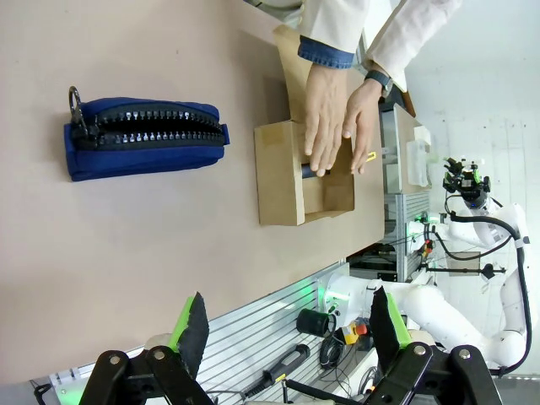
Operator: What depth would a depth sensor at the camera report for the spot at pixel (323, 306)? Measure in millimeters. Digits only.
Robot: 1002
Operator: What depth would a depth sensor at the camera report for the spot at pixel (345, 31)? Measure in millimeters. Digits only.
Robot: 406
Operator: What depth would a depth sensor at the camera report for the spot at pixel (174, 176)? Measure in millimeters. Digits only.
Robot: 429
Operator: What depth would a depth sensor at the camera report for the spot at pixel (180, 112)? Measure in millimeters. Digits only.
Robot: 316
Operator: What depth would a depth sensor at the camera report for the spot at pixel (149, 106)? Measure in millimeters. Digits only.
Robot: 291
